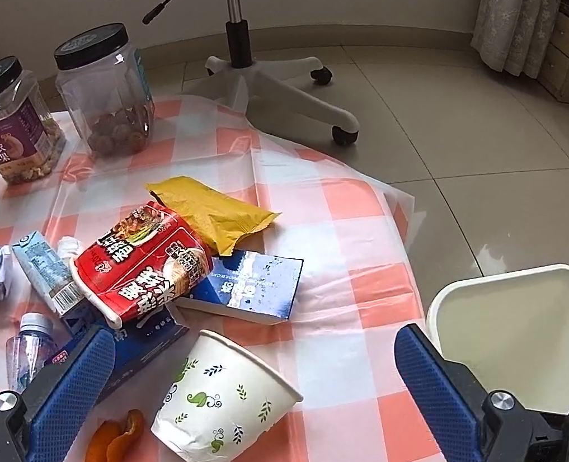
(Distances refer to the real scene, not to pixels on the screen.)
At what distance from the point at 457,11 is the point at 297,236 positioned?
54.42 inches

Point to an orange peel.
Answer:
[111, 456]

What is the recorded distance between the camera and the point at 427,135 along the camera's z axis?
33.04 inches

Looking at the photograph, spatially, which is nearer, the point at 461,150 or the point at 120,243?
the point at 120,243

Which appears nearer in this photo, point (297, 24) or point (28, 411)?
point (28, 411)

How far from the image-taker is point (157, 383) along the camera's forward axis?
23.7 cm

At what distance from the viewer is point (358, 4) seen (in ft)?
3.516

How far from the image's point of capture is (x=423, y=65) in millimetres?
1094

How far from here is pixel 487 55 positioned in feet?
3.378

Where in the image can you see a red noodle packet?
(144, 271)

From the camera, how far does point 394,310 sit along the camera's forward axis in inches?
10.77

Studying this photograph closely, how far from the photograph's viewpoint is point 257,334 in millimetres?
263

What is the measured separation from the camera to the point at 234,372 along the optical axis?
198mm

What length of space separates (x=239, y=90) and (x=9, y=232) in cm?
56.7

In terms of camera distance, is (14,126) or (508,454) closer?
(508,454)

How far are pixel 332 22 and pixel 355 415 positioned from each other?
129.6 centimetres

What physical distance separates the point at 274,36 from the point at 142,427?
1.274m

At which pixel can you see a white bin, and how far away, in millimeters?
[530, 361], 329 millimeters

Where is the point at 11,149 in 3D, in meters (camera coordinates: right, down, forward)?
(-0.356, -0.110, 0.340)

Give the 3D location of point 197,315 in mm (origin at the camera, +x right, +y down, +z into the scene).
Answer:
(-71, 70, 273)
